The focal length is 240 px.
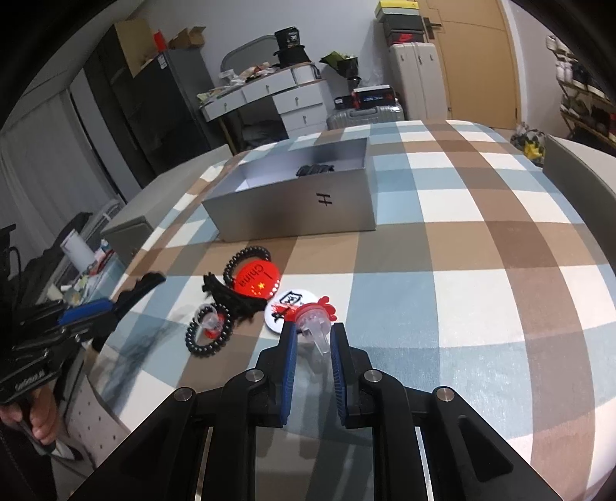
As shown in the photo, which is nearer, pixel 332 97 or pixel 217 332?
pixel 217 332

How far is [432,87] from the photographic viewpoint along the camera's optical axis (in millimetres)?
1036

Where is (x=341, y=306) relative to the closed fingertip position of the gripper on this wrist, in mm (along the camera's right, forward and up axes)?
(19, 44, 8)

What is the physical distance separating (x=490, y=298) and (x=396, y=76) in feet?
5.67

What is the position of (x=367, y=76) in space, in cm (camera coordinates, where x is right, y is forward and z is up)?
(42.4, 139.8, 151.2)

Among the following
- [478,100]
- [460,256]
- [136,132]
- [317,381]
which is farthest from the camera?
[136,132]

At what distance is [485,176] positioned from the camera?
236 mm

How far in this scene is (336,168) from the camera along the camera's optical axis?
27.8cm

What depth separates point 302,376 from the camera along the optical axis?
14.3 cm

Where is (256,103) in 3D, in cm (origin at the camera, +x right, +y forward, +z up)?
(-52.7, 174.6, 149.4)

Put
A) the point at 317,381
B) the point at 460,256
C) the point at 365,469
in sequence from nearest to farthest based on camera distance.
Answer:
the point at 365,469 < the point at 317,381 < the point at 460,256

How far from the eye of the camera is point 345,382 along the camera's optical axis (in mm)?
77

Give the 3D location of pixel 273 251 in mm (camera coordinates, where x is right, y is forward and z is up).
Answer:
(-42, 243, 17)

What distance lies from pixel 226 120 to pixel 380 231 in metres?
2.15

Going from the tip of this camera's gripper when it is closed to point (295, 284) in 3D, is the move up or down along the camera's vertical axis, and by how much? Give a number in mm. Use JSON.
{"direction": "up", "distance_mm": 22}

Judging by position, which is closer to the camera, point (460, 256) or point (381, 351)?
point (381, 351)

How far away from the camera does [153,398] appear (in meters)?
0.15

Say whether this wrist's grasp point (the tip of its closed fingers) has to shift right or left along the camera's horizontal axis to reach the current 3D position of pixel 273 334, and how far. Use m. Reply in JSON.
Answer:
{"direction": "left", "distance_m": 0.032}

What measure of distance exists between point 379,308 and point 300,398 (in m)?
0.08

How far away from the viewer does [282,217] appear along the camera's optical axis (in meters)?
0.23

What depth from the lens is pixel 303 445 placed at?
0.11m

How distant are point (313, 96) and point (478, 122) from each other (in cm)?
148.1

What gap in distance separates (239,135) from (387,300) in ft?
7.42

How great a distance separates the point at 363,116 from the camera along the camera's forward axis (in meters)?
1.16

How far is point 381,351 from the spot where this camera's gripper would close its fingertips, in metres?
0.05

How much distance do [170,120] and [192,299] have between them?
85.65 inches

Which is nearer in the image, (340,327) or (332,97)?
(340,327)
